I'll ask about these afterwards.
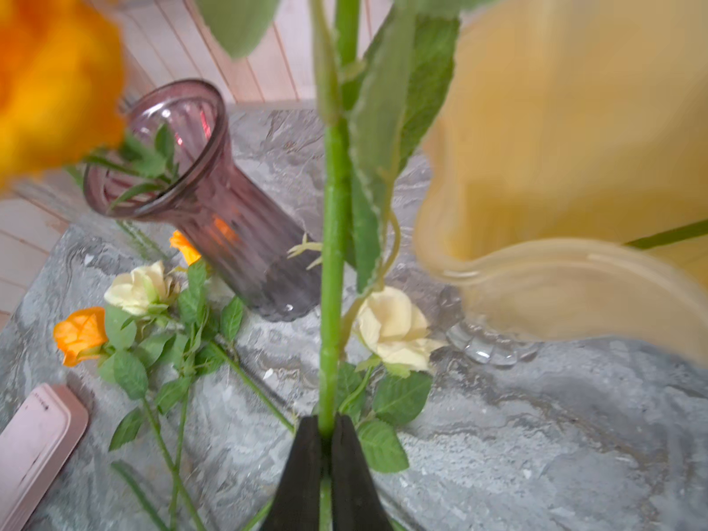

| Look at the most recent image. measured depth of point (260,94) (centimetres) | 51.5 |
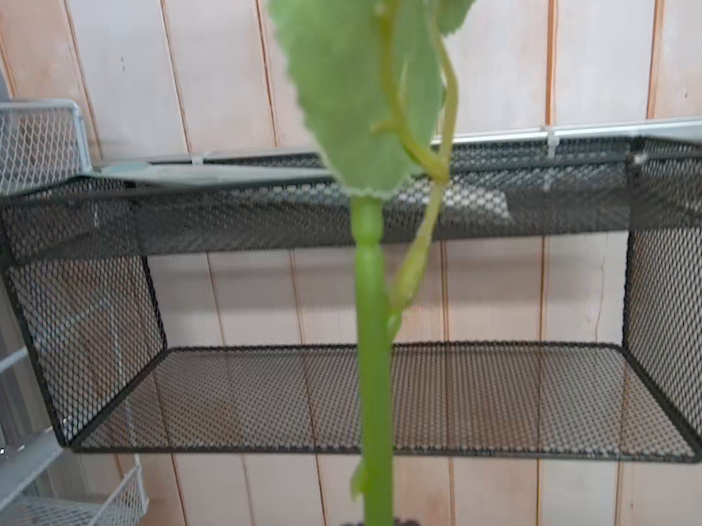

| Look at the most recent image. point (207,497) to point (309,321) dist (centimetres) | 19.3 |
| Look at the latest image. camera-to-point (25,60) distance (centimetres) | 36.5 |
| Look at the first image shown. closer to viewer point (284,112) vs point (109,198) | point (109,198) |
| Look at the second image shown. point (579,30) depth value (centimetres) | 30.2 |
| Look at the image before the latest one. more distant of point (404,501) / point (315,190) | point (315,190) |
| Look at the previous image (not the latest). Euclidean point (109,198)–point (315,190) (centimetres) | 27.3 |
